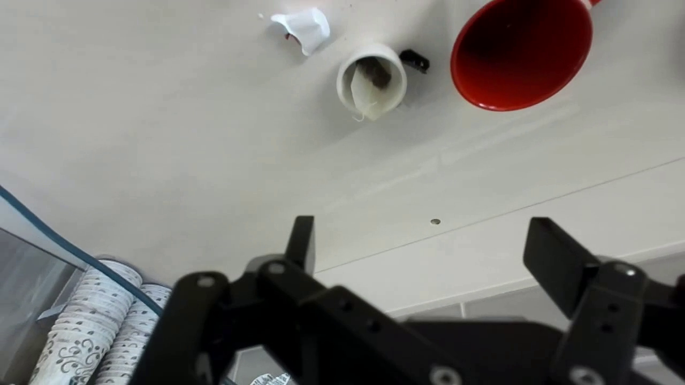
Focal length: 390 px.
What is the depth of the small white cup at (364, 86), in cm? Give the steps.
Actual size ≈ 6.3 cm
Edges: (341, 101), (402, 63)
Size in pixels = √((402 − 341)² + (101 − 63)²) = 72 px
Depth = focal length × actual size / size in pixels = 390 × 6.3 / 72 = 34.1 cm
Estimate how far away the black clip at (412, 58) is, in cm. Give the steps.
Actual size ≈ 3.2 cm
Edges: (401, 52), (429, 68)
Size in pixels = √((429 − 401)² + (68 − 52)²) = 32 px
Depth = focal length × actual size / size in pixels = 390 × 3.2 / 32 = 39.0 cm
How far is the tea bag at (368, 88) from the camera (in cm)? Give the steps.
Actual size ≈ 3.5 cm
Edges: (350, 86), (386, 91)
Size in pixels = √((386 − 350)² + (91 − 86)²) = 36 px
Depth = focal length × actual size / size in pixels = 390 × 3.5 / 36 = 37.9 cm
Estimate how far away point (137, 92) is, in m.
0.426
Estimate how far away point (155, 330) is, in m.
0.090
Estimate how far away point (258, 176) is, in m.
0.514
